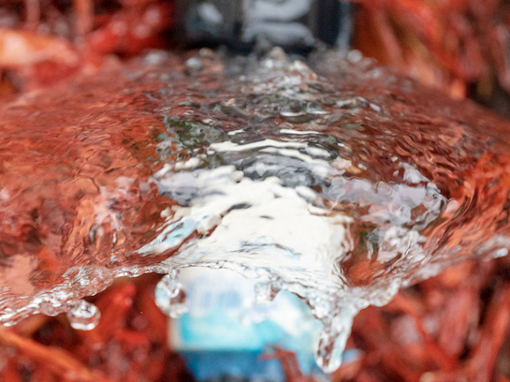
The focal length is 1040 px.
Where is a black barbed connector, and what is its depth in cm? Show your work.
Position in the image: (261, 10)
Edges: (174, 7), (353, 12)
Size in the image = √((353 - 174)² + (12 - 7)²) = 179 px
Actual size ≈ 2.6 cm
Depth = focal length · actual size / size in the image = 1040 · 2.6 / 179 = 15.1 cm
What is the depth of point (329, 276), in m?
0.128
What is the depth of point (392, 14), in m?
0.171
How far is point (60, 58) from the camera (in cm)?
16.7
